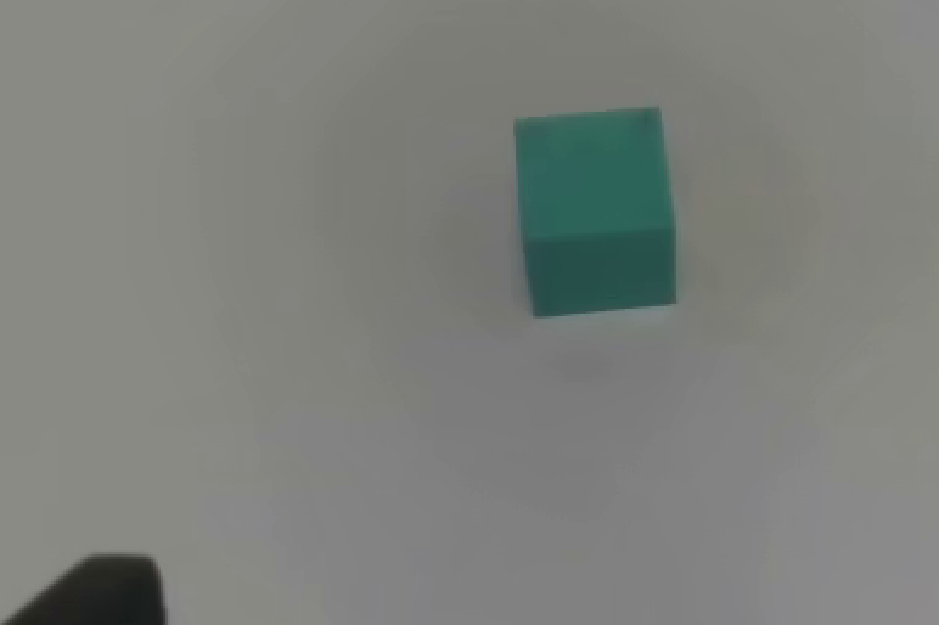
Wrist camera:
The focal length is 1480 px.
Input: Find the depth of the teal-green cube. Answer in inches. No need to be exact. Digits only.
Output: 15
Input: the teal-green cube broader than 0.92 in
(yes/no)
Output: Yes
